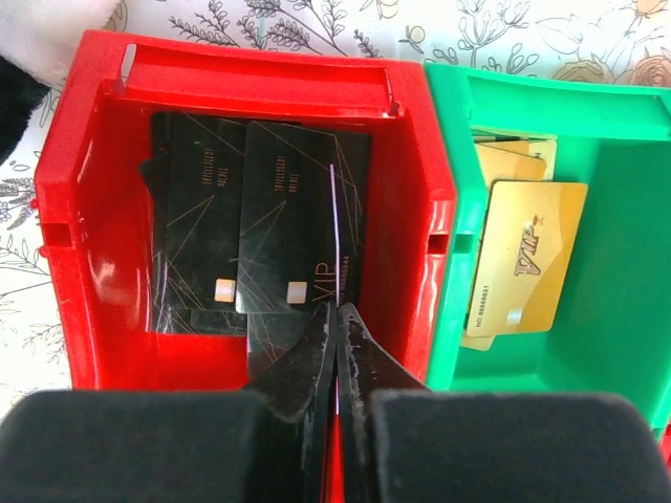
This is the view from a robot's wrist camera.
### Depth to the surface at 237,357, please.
0.231 meters.

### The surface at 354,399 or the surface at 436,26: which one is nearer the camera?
The surface at 354,399.

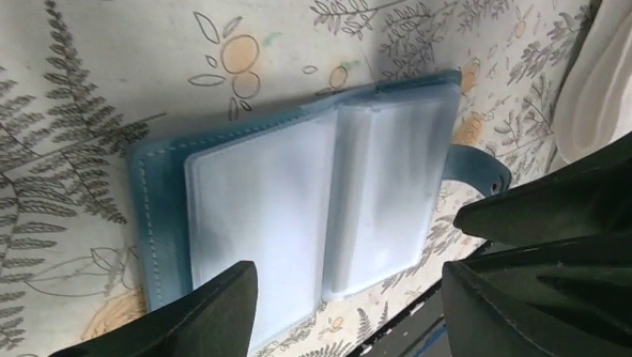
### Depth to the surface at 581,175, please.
0.177 meters.

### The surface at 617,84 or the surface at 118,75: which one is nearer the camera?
The surface at 118,75.

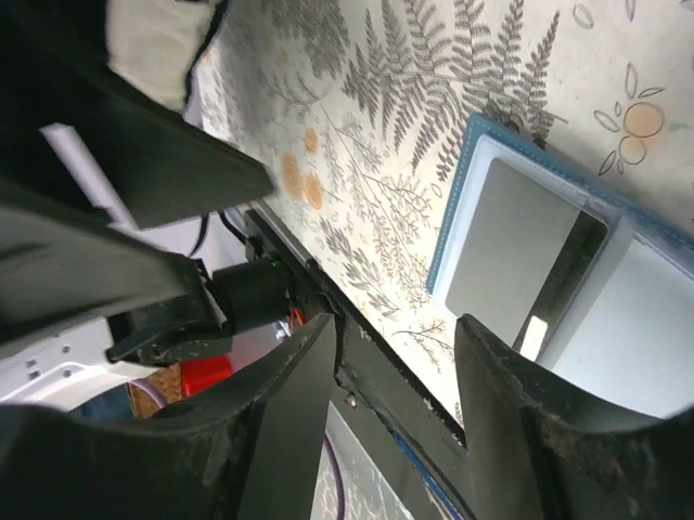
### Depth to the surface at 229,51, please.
0.457 meters.

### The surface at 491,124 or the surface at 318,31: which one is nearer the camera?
The surface at 491,124.

